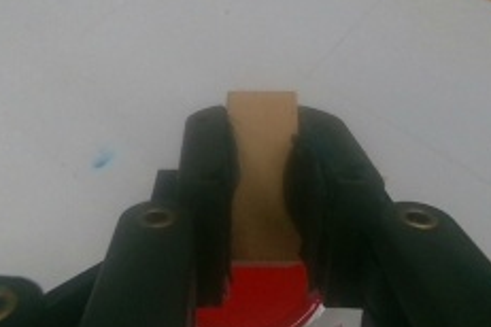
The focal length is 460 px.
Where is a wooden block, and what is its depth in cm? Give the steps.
Location: (262, 109)
Opposite edges: (262, 91), (264, 261)
Size in the image = √((264 - 262)² + (261 - 91)²) = 170 px
Physical size ≈ 3.7 cm
Distance = focal length × physical size / size in the image = 460 × 3.7 / 170 = 10.0 cm
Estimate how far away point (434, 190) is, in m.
0.231
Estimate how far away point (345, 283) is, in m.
0.081
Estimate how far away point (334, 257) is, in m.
0.080
